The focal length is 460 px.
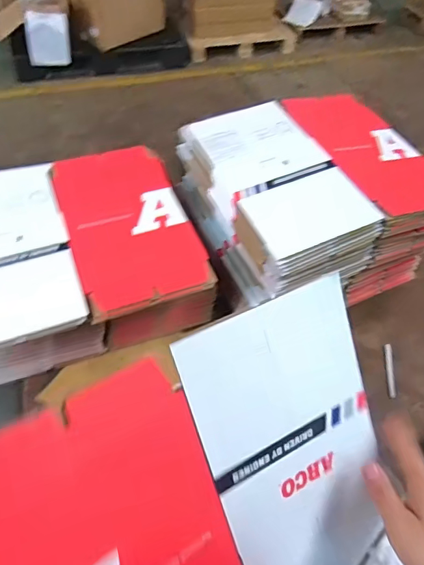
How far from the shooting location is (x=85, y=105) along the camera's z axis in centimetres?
231.8

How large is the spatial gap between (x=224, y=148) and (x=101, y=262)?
271 mm

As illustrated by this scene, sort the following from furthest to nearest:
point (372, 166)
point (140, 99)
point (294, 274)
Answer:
point (140, 99) → point (372, 166) → point (294, 274)

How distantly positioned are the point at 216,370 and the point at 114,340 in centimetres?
37.2

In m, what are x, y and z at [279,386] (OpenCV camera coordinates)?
(0.059, 0.090, 0.392)

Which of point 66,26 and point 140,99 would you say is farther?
point 66,26

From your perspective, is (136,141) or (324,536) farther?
(136,141)

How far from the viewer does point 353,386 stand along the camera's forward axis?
1.408ft

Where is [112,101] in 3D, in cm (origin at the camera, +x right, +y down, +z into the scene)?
(-49.1, -89.5, 230.8)

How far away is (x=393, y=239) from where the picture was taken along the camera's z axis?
2.224 feet

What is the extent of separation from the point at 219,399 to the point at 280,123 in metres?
0.530

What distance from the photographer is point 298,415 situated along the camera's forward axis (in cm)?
40.3

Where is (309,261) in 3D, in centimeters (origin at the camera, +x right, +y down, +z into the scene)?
(13.2, -2.8, 61.0)

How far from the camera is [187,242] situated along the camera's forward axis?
67.0 cm

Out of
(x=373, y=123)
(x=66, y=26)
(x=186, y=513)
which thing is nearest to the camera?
(x=186, y=513)

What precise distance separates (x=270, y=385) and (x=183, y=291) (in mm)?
260

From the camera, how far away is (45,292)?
23.74 inches

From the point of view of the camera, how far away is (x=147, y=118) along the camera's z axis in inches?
91.51

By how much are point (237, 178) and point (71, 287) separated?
0.968 ft

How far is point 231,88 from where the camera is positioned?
2430 millimetres

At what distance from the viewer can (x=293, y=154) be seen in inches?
27.75

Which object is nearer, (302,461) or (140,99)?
(302,461)

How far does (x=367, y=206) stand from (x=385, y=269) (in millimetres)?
191
